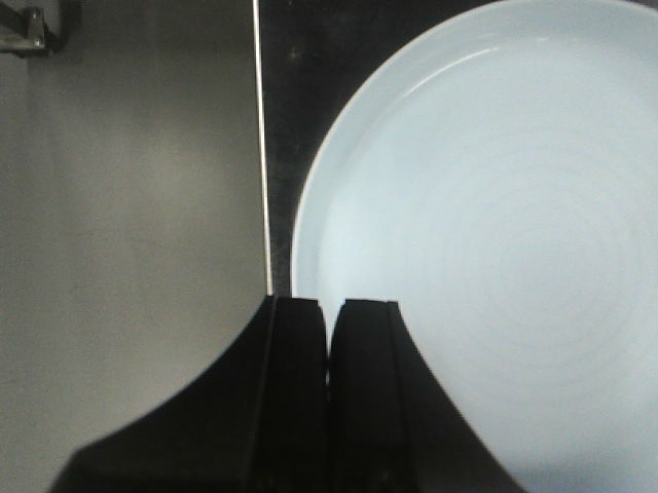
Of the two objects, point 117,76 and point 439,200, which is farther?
point 117,76

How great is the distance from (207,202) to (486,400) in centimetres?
80.5

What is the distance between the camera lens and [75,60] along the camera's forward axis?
37.30 inches

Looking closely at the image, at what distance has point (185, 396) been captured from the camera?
0.076 metres

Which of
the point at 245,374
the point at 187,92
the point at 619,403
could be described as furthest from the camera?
the point at 187,92

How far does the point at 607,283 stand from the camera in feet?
0.598

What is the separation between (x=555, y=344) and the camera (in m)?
0.181

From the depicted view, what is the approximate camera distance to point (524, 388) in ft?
0.596

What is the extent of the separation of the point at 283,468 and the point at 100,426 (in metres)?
1.013

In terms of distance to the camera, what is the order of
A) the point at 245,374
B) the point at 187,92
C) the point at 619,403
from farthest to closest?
the point at 187,92
the point at 619,403
the point at 245,374

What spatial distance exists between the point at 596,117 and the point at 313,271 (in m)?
0.115

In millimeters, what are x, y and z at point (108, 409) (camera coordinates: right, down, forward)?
(-377, 336, 931)

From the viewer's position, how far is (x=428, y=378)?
3.45 inches

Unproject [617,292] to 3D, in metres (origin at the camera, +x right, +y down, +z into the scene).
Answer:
(0.108, 0.024, 0.182)

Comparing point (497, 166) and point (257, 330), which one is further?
point (497, 166)

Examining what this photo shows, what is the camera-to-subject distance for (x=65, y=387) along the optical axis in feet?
3.061

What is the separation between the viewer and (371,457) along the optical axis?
0.070m

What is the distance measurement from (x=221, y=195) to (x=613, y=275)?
0.810 m

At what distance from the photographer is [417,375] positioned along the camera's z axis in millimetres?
88

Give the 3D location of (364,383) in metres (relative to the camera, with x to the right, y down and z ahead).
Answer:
(0.008, 0.027, 0.085)

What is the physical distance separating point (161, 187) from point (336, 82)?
799 millimetres

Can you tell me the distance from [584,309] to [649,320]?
0.076 feet

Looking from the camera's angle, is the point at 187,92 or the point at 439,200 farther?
the point at 187,92
